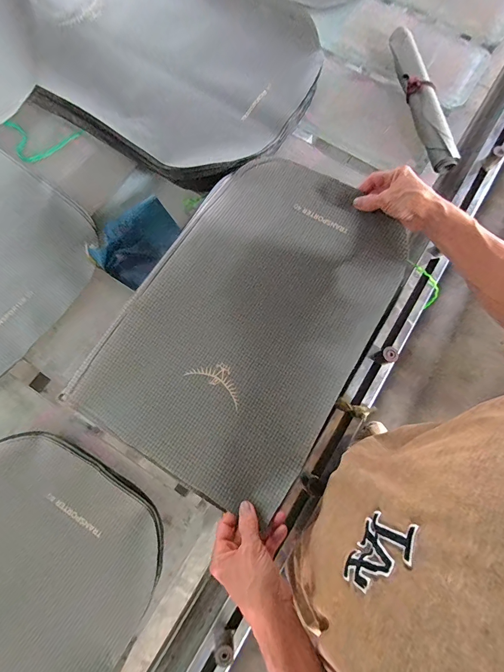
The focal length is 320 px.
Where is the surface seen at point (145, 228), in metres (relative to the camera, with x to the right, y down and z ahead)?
(-0.197, -0.198, 0.600)

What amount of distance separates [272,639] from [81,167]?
772mm

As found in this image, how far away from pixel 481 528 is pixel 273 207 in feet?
1.608

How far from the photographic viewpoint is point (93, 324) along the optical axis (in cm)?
56.0

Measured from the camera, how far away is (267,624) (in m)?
0.319

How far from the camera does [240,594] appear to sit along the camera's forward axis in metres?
0.341

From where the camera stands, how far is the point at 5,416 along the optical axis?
51.3 cm

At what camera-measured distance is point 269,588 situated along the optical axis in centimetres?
33.9

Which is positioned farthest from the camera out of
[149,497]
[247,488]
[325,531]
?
[149,497]

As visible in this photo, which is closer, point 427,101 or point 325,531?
point 325,531

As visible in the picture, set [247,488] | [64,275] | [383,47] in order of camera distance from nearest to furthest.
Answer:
[247,488] → [64,275] → [383,47]

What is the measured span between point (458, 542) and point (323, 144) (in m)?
0.721

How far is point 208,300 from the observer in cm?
51.8

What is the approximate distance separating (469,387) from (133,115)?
1384 mm

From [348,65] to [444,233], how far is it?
555 millimetres

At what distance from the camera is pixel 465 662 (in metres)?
0.162

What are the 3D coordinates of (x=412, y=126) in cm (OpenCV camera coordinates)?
(32.9, -43.1, 66.7)

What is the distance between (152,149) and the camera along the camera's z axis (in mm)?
585

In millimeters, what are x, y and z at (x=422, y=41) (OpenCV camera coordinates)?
(395, -683, 751)

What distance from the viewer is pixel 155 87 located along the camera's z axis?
2.046ft

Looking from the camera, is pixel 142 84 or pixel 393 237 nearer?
pixel 393 237

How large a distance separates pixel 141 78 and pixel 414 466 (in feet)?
2.572
